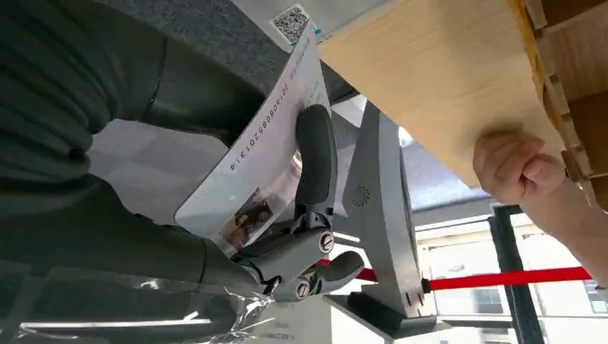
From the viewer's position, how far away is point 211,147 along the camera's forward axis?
1981 millimetres

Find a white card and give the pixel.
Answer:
[262, 150]

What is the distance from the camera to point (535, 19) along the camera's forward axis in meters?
0.130

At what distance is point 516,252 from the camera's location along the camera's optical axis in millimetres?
2843

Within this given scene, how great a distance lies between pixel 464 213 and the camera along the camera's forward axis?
122.13 inches

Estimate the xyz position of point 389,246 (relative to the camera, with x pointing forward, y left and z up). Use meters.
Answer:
(1.149, -0.315, -0.270)

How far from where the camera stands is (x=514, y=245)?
2.874 metres

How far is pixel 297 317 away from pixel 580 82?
3308mm

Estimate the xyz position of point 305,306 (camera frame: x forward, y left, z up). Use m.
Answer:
(3.104, -0.005, -1.327)

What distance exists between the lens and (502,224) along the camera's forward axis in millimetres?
2964

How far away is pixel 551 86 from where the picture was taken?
150 millimetres

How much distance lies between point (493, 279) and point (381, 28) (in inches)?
53.47

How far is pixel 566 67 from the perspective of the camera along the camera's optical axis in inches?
7.12

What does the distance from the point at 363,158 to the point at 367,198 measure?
0.592ft

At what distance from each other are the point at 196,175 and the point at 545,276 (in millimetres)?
2116
